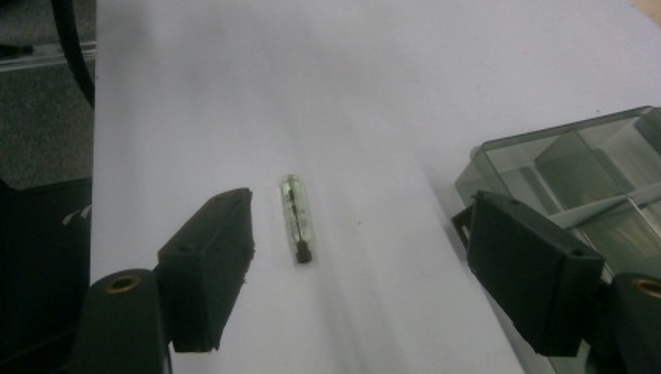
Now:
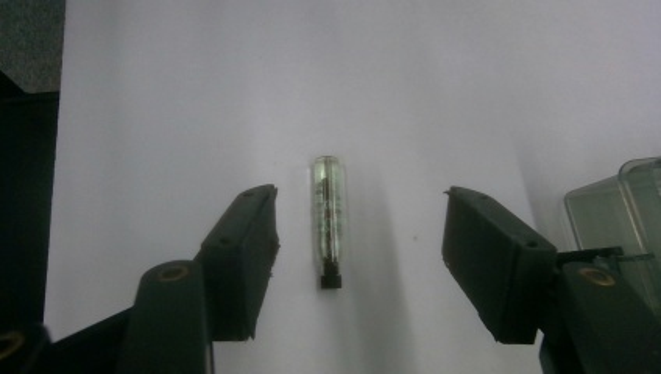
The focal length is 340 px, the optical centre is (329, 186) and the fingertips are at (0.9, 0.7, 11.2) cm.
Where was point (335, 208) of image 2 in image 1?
[300, 209]
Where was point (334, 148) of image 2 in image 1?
[294, 172]
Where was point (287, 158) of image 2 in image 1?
[262, 182]
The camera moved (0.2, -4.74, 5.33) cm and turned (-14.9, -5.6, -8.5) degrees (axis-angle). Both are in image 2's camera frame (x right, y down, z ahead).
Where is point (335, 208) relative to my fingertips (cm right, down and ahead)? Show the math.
Same point in image 1: (300, 209)
Lens distortion: small
With the camera's turn undone = (300, 209) rotated by (14.9, 5.6, 8.5) degrees = (337, 118)
Disparity in y = 118 - 208 = -90 px
Pixels from centre = 118 - 186 = -68 px
Depth = (focal length * move down - pixels from centre * move ahead) / disparity = (340 * (-4.74) - (-68) * 5.33) / (-90) = (-1611.6 - (-362.44)) / (-90) = -1249.16 / (-90) = 13.9 cm
Right of the camera = (x - centre x) * depth / focal length = (335 - 329) * 13.9 / 340 = 0.2 cm
Down from the camera = (y - centre y) * depth / focal length = (208 - 186) * 13.9 / 340 = 0.9 cm
Offset = (right, down, depth) - fingertips = (0.2, 0.9, 13.9) - (0.9, 0.7, 11.2) = (-0.7, 0.2, 2.7) cm
Would the fingertips close on that exact spot? no
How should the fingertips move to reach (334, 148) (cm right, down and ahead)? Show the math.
Same point in image 1: (294, 172)
Lens distortion: small
With the camera's turn undone = (294, 172) rotated by (14.9, 5.6, 8.5) degrees = (336, 78)
Disparity in y = 78 - 148 = -70 px
Pixels from centre = 78 - 186 = -108 px
Depth = (focal length * move down - pixels from centre * move ahead) / disparity = (340 * (-4.74) - (-108) * 5.33) / (-70) = (-1611.6 - (-575.64)) / (-70) = -1035.96 / (-70) = 14.8 cm
Right of the camera = (x - centre x) * depth / focal length = (334 - 329) * 14.8 / 340 = 0.2 cm
Down from the camera = (y - centre y) * depth / focal length = (148 - 186) * 14.8 / 340 = -1.7 cm
Offset = (right, down, depth) - fingertips = (0.2, -1.7, 14.8) - (0.9, 0.7, 11.2) = (-0.7, -2.4, 3.6) cm
Would the fingertips close on that exact spot? no
